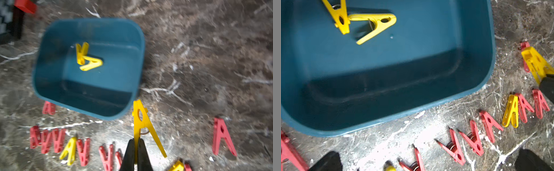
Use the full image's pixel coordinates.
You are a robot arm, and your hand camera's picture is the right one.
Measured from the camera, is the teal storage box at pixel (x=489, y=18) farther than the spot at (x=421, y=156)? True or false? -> False
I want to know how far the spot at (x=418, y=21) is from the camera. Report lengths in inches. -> Looks like 10.1 inches.
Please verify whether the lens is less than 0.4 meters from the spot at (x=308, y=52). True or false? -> True
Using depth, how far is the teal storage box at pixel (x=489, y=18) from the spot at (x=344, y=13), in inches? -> approx 7.2 inches
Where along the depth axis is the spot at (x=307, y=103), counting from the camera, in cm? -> Its depth is about 20.3 centimeters.
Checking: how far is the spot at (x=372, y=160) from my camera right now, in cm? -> Approximately 26.0 centimeters.
